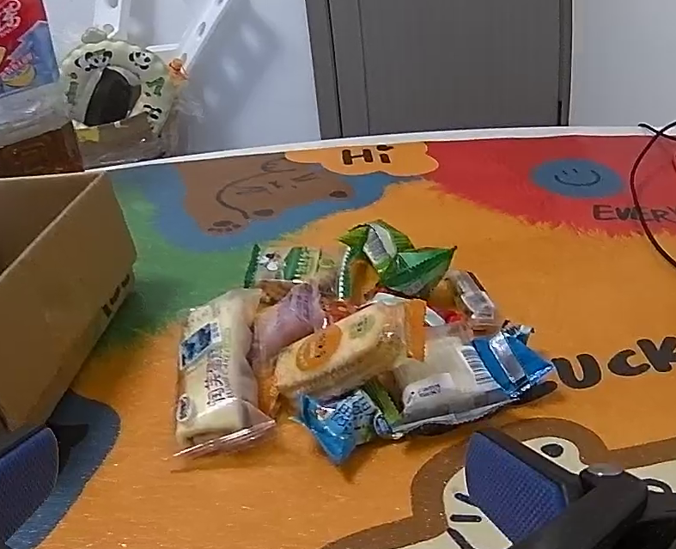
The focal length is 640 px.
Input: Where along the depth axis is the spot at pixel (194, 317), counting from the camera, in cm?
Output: Approx. 42.2 centimeters
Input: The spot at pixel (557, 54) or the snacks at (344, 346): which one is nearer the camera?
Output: The snacks at (344, 346)
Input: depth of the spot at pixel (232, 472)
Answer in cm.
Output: Approx. 33.4 centimeters
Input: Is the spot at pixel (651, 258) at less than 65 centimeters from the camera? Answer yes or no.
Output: Yes
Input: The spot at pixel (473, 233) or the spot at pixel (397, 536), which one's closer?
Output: The spot at pixel (397, 536)
